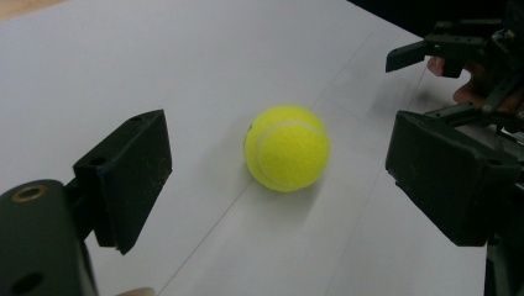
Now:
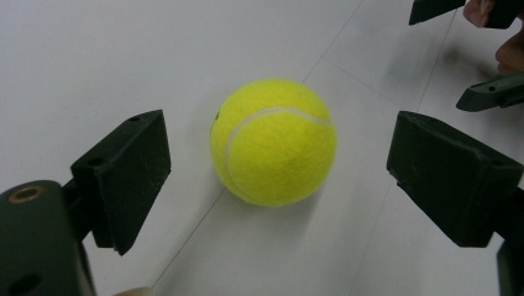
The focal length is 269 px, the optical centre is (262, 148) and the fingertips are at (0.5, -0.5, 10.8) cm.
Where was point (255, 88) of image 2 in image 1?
[276, 109]
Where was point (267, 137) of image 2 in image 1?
[285, 138]
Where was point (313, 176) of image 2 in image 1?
[313, 166]
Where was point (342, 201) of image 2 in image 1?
[336, 197]
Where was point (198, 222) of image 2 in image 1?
[228, 207]
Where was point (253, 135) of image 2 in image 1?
[276, 136]
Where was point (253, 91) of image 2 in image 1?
[275, 111]
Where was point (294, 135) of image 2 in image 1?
[301, 137]
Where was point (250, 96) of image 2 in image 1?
[273, 114]
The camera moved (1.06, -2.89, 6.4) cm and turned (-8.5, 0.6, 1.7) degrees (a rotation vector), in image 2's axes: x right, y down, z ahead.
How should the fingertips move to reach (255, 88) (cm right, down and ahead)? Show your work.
Same point in image 1: (276, 109)
Lens distortion: small
Corrected for the turn = (276, 109) rotated by (8.5, -0.6, -1.7) degrees = (272, 67)
Disparity in y = 67 - 88 = -21 px
Pixels from centre = 67 - 148 = -81 px
Depth = (focal length * move down - pixels from centre * move ahead) / disparity = (269 * (-2.89) - (-81) * 6.4) / (-21) = (-777.41 - (-518.4)) / (-21) = -259.01 / (-21) = 12.3 cm
Right of the camera = (x - centre x) * depth / focal length = (255 - 262) * 12.3 / 269 = -0.3 cm
Down from the camera = (y - centre y) * depth / focal length = (88 - 148) * 12.3 / 269 = -2.7 cm
From the fingertips = (right, down, depth) - fingertips = (-0.3, -2.7, 12.3) - (0.5, -0.5, 10.8) = (-0.8, -2.2, 1.5) cm
Between the fingers? no
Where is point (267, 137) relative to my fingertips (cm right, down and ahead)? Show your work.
Same point in image 1: (285, 138)
Lens distortion: small
Corrected for the turn = (285, 138) rotated by (8.5, -0.6, -1.7) degrees = (282, 97)
Disparity in y = 97 - 137 = -40 px
Pixels from centre = 97 - 148 = -51 px
Depth = (focal length * move down - pixels from centre * move ahead) / disparity = (269 * (-2.89) - (-51) * 6.4) / (-40) = (-777.41 - (-326.4)) / (-40) = -451.01 / (-40) = 11.3 cm
Right of the camera = (x - centre x) * depth / focal length = (267 - 262) * 11.3 / 269 = 0.2 cm
Down from the camera = (y - centre y) * depth / focal length = (137 - 148) * 11.3 / 269 = -0.5 cm
From the fingertips = (right, down, depth) - fingertips = (0.2, -0.5, 11.3) - (0.5, -0.5, 10.8) = (-0.3, 0.0, 0.5) cm
Between the fingers? yes
